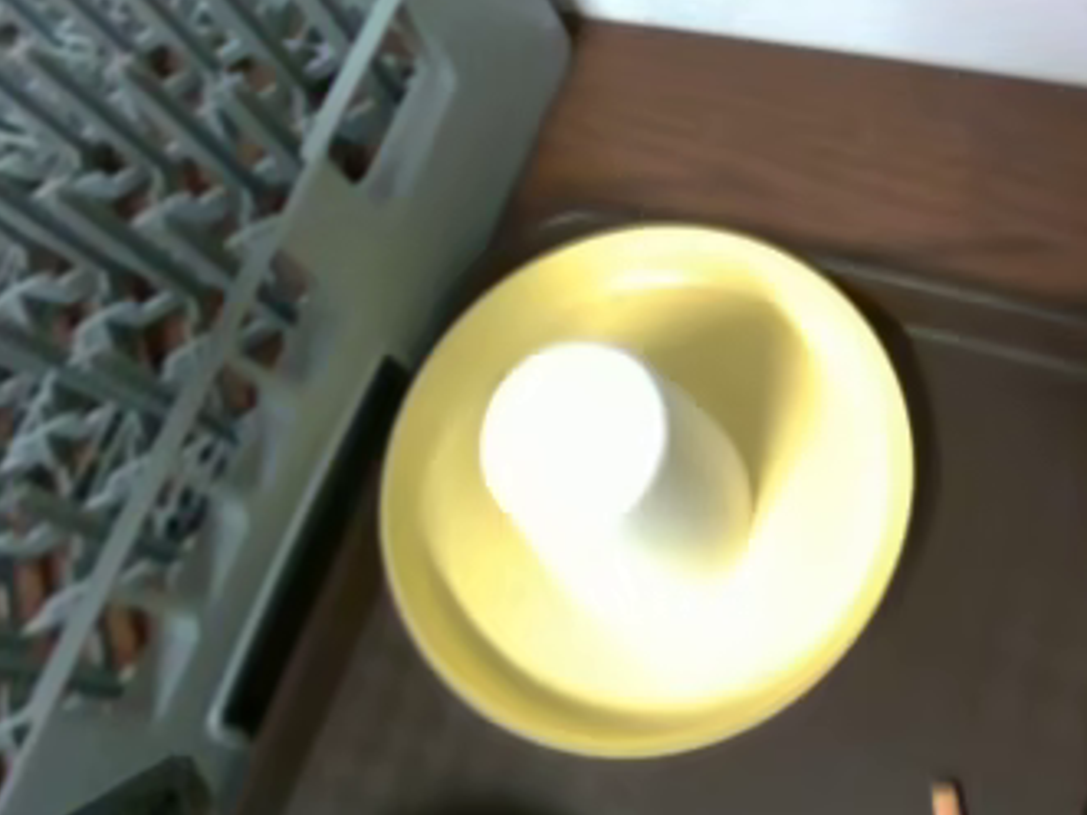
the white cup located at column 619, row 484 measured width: 63 millimetres
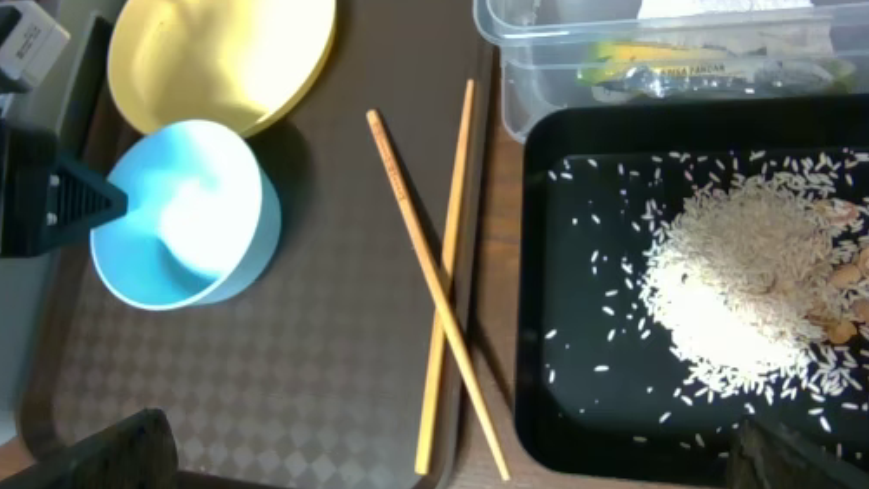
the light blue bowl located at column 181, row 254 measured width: 122 millimetres
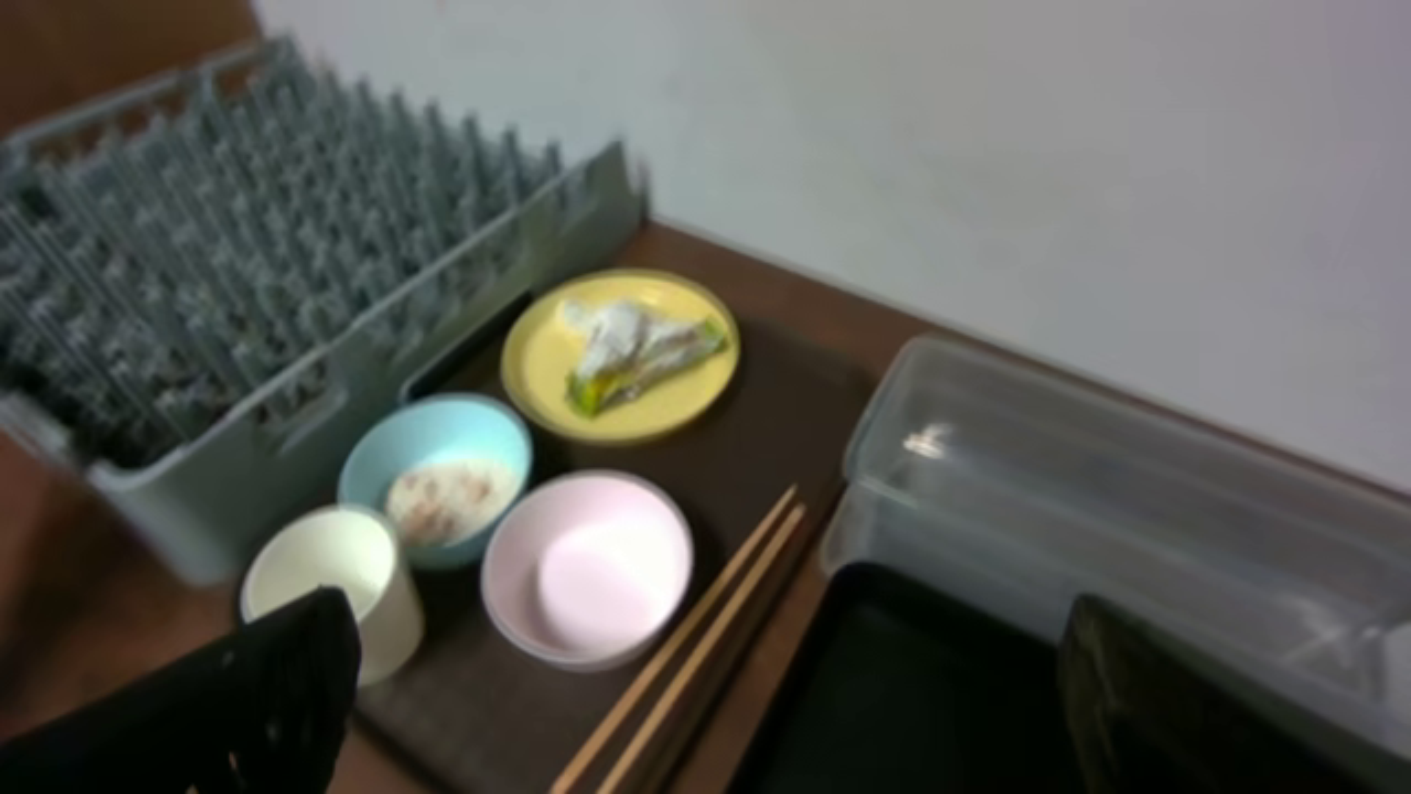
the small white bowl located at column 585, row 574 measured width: 117 millimetres
